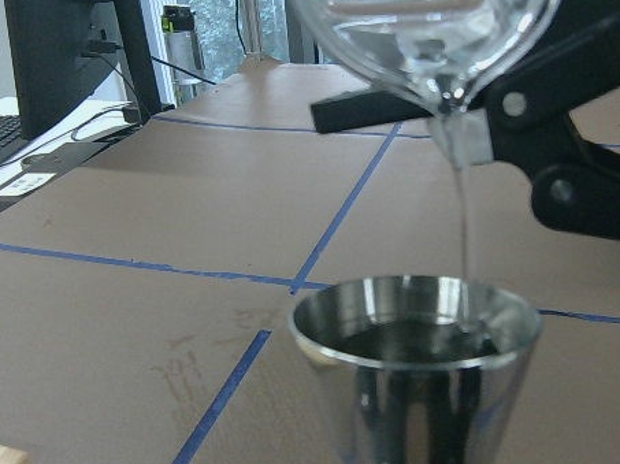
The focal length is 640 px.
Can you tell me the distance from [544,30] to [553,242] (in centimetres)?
53.9

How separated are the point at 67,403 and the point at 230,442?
0.133m

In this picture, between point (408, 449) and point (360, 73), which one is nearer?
point (360, 73)

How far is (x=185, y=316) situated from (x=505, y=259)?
0.985ft

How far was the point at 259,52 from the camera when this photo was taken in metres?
1.350

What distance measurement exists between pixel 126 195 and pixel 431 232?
384 millimetres

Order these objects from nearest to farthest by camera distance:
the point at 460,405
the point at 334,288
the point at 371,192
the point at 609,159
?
the point at 609,159 → the point at 460,405 → the point at 334,288 → the point at 371,192

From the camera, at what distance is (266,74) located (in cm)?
129.1

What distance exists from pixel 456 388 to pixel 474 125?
67 mm

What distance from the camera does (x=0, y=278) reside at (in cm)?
64.9

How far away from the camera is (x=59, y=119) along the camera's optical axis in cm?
98.8

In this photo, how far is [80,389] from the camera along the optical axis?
49.4 cm

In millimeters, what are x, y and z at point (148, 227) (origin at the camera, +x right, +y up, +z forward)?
(-177, 5, 721)

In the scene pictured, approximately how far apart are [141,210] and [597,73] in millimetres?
691

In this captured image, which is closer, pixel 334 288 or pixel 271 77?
pixel 334 288

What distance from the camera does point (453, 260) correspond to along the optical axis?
1.990 feet

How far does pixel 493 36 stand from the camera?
0.124m

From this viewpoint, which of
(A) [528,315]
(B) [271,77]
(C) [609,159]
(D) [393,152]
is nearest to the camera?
(C) [609,159]

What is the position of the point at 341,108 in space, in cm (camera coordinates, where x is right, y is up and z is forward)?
(0.8, 3.0, 15.5)

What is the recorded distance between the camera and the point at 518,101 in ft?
0.410

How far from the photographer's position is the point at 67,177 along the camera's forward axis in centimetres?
86.8

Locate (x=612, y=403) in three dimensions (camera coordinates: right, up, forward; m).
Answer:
(0.207, -0.118, 0.427)
